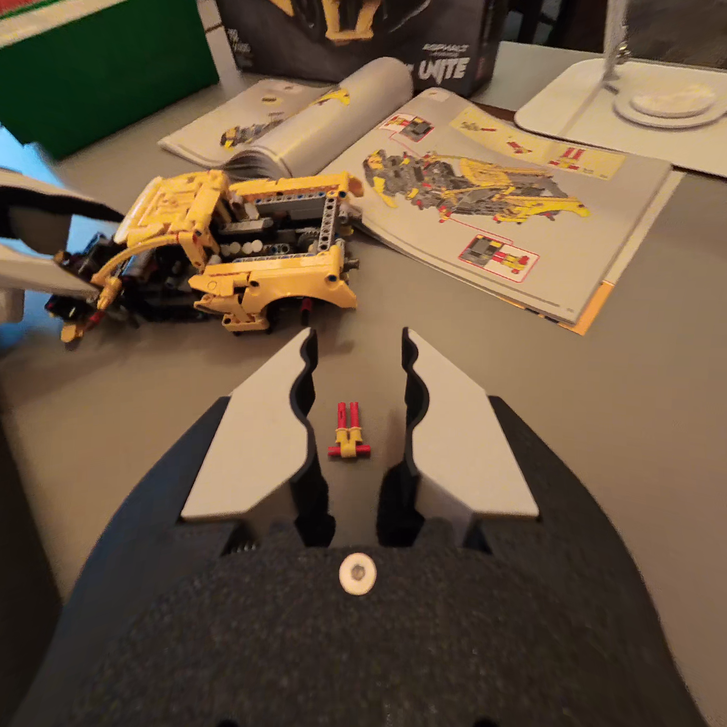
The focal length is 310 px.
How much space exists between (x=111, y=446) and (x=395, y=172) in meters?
0.30

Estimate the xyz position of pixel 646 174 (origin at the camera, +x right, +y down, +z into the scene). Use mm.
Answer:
(228, -152, 246)

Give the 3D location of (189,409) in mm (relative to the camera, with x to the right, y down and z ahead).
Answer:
(-113, 30, 198)

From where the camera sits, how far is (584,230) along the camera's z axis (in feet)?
0.75

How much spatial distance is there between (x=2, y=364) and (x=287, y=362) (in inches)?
11.33

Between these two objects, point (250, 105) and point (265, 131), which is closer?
point (265, 131)

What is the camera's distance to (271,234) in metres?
0.21

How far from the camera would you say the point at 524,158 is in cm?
27.7

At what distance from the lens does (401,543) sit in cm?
14.7

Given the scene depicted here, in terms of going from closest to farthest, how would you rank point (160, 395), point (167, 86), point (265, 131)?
1. point (160, 395)
2. point (265, 131)
3. point (167, 86)

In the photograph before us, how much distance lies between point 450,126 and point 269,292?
0.840 ft

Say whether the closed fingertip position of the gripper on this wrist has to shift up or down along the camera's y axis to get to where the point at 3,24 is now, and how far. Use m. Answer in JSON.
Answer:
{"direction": "up", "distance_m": 0.457}

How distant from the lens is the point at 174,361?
0.22m

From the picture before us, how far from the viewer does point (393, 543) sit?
0.15 metres

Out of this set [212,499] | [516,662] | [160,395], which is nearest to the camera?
[516,662]

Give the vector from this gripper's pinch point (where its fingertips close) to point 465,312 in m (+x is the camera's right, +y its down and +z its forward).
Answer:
(0.071, -0.020, 0.056)

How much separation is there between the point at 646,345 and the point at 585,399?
0.05m

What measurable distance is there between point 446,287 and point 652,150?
0.23 meters

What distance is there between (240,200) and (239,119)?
0.27 metres

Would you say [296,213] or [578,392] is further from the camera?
[296,213]

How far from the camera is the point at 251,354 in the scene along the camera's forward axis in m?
0.21

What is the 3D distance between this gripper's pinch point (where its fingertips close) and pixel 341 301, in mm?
49

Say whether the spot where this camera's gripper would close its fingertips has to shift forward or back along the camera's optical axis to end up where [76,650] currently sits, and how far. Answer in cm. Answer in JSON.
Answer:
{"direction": "back", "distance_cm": 10.8}

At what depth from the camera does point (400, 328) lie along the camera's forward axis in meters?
0.21

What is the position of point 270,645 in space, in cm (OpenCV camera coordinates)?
(-1.3, 3.9, 4.2)

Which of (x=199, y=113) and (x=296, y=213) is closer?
(x=296, y=213)

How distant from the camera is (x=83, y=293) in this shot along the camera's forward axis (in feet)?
0.64
